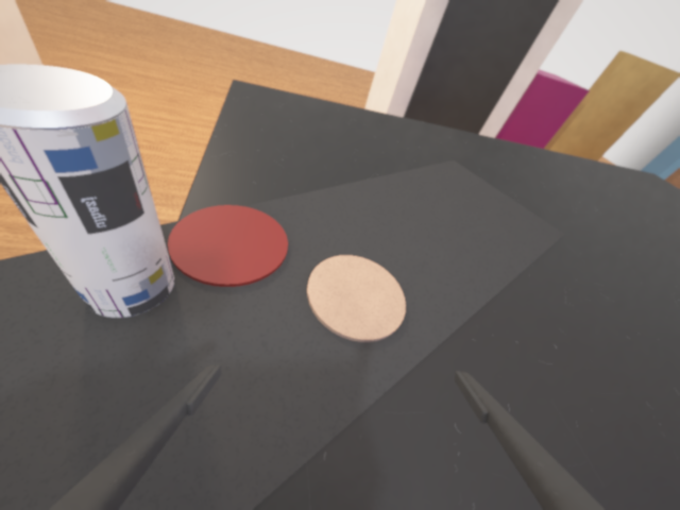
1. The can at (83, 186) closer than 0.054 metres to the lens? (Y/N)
N
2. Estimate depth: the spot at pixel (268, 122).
Somewhere near 447 millimetres.
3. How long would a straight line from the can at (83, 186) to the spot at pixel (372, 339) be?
192 millimetres
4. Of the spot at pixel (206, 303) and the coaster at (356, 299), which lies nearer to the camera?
The spot at pixel (206, 303), by the look of it.
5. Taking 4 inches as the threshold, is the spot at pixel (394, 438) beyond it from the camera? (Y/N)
Y
